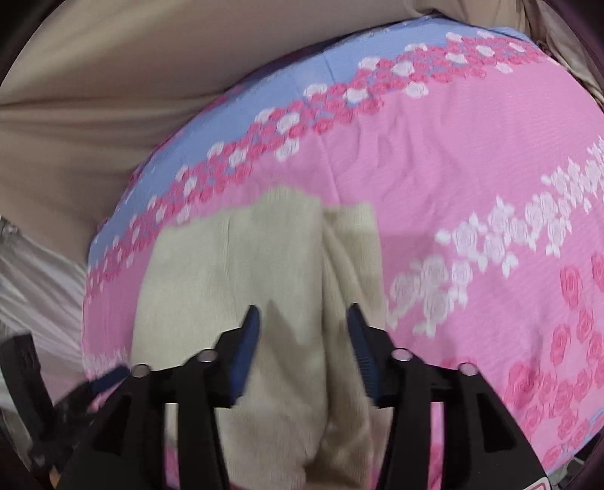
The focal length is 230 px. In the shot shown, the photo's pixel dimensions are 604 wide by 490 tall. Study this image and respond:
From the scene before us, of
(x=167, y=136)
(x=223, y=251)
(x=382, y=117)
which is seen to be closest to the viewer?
(x=223, y=251)

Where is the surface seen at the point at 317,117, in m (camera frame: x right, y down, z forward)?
(0.018, -0.186, 0.279)

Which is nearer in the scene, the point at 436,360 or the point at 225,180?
the point at 436,360

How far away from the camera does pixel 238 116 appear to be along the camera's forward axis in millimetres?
369

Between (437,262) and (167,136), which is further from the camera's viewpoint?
(167,136)

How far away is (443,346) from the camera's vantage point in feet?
0.475

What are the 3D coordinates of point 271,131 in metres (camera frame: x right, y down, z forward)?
(-0.048, -0.180, 0.307)

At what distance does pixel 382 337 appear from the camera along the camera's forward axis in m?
0.089

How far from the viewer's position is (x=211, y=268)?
0.645 ft

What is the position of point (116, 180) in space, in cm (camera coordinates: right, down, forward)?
(-61.1, -23.9, 54.7)

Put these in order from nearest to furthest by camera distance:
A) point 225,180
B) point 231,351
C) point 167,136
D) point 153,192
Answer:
1. point 231,351
2. point 225,180
3. point 153,192
4. point 167,136

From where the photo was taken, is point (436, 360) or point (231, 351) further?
point (436, 360)

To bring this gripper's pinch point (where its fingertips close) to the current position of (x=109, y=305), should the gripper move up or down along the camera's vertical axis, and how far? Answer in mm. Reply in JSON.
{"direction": "down", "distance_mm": 88}

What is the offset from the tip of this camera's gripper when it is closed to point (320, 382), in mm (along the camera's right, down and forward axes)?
(9, 43, -1)

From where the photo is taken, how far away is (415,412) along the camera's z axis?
0.050 m

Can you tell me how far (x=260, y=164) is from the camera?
29.2 cm

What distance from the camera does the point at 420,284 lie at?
168 millimetres

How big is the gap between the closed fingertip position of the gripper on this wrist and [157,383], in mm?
87

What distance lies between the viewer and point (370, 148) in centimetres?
22.8

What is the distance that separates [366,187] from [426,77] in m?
0.221

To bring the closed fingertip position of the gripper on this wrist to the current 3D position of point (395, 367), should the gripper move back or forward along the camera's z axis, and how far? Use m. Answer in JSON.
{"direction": "back", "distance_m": 0.058}

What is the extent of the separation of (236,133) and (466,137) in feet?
1.124

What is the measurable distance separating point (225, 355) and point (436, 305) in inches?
6.07

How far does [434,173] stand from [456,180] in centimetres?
2.3

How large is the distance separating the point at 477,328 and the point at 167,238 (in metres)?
0.321

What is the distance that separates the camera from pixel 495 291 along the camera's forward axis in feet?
0.452

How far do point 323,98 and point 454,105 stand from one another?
0.612 ft
